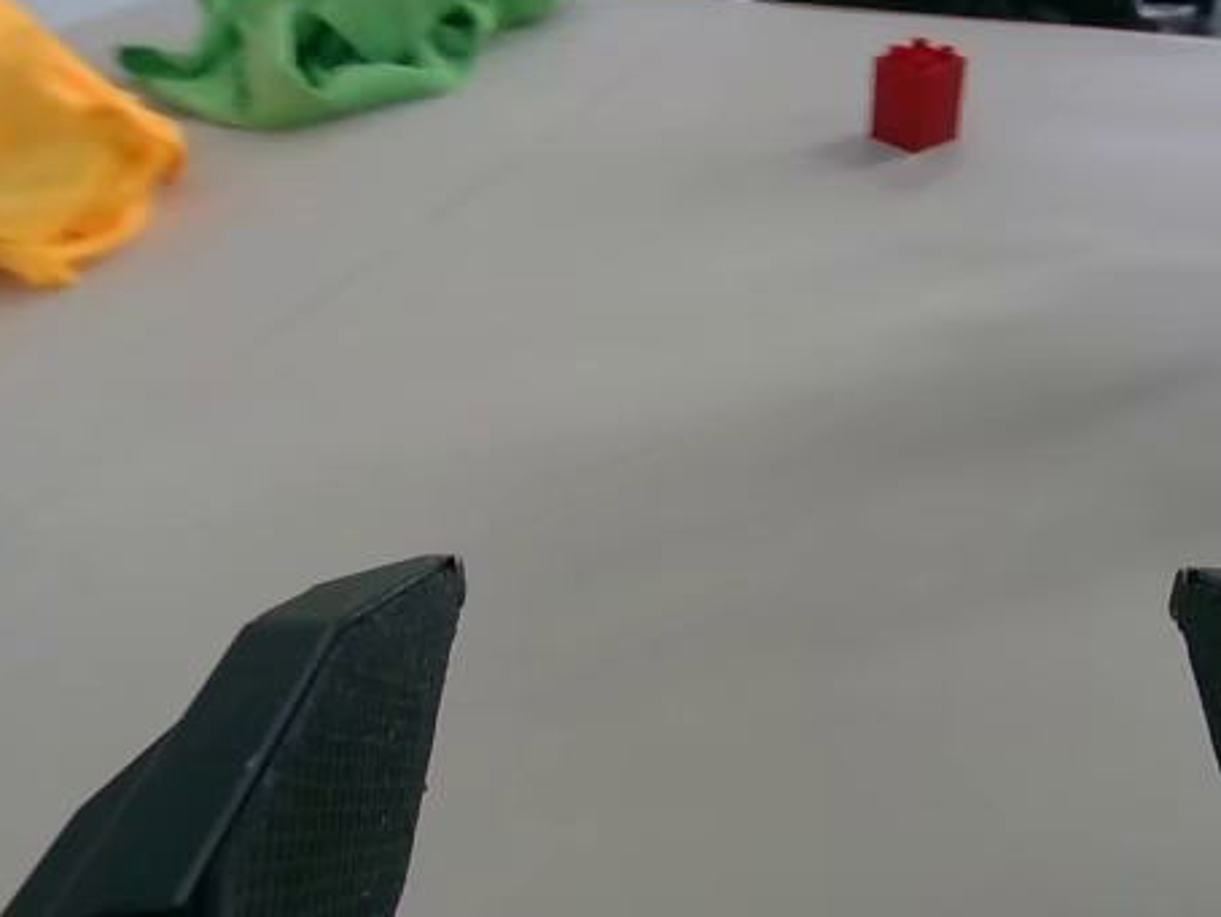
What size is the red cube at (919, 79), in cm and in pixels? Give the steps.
Real size ≈ 5.2 cm
Edge pixels: (915, 152), (922, 39)
Size in the image = √((922 - 915)² + (152 - 39)²) = 113 px
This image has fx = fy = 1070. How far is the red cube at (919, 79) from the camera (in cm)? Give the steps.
Depth = focal length · real size / size in the image = 1070 · 5.2 / 113 = 49.2 cm
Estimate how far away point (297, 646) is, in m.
0.074
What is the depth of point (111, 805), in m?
0.062
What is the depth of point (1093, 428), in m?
0.324
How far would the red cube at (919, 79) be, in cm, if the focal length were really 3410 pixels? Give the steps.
Depth = focal length · real size / size in the image = 3410 · 5.2 / 113 = 156.9 cm
